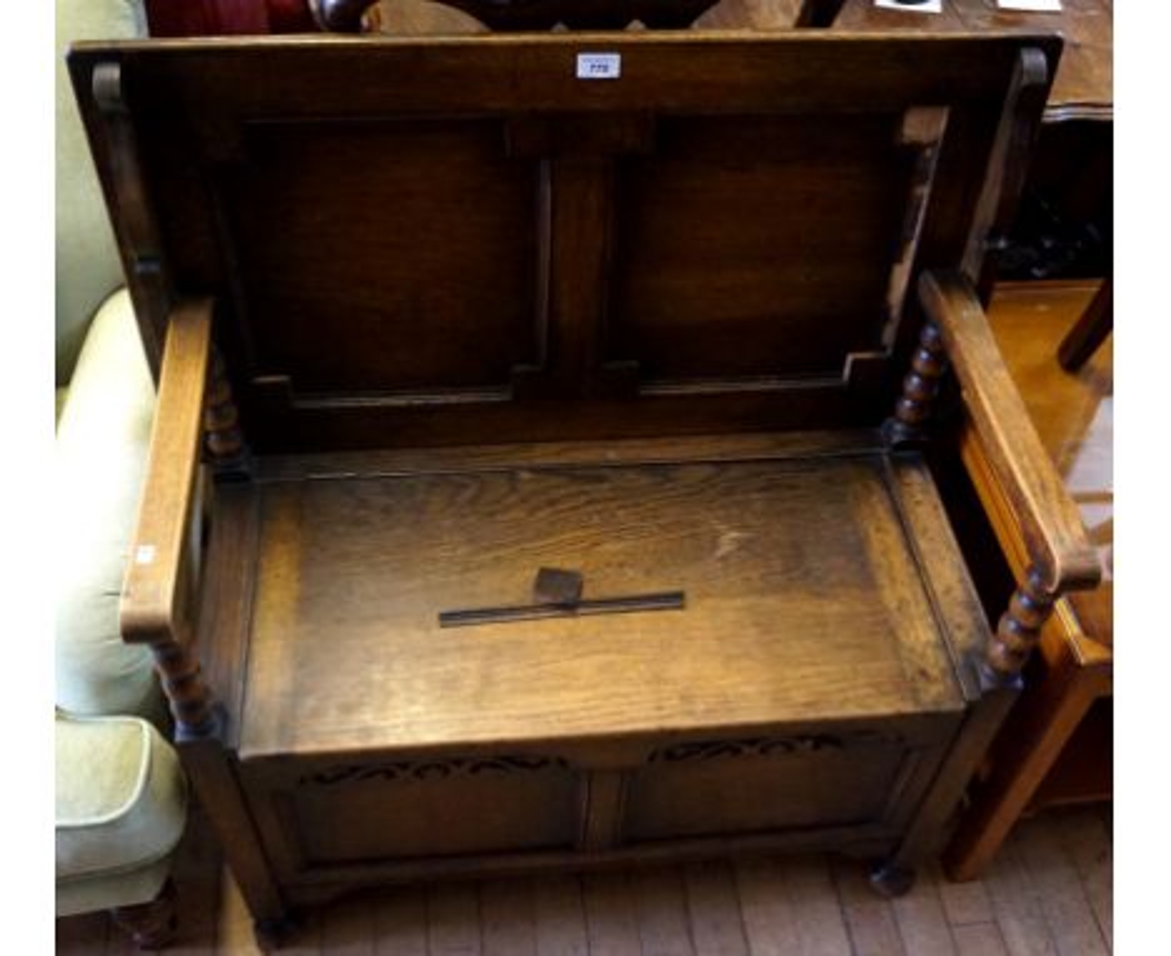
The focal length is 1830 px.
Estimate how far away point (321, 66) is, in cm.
172.0
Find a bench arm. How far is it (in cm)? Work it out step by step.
Position in the image: (176, 521)
Edges: (176, 737), (181, 306)
Size in the image = √((181 - 176)² + (737 - 306)²) = 431 px
Real size ≈ 40.9 cm
Distance from the camera = focal length × real size / size in the image = 1830 × 40.9 / 431 = 173.7 cm
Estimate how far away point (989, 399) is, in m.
1.836
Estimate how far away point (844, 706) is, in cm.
188.6
